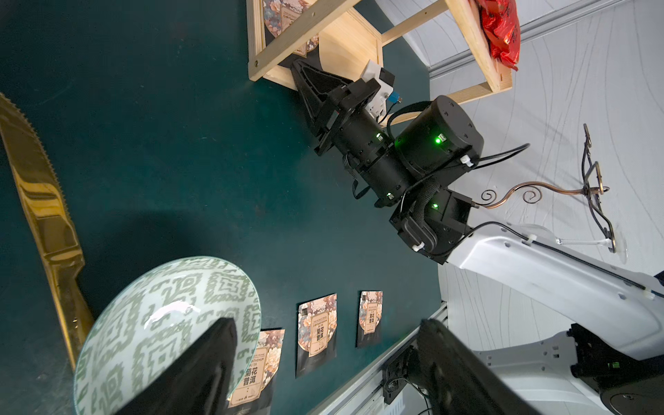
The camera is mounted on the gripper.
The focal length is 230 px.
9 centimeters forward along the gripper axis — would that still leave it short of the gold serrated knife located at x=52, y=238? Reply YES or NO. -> NO
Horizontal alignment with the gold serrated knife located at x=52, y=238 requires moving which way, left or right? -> left
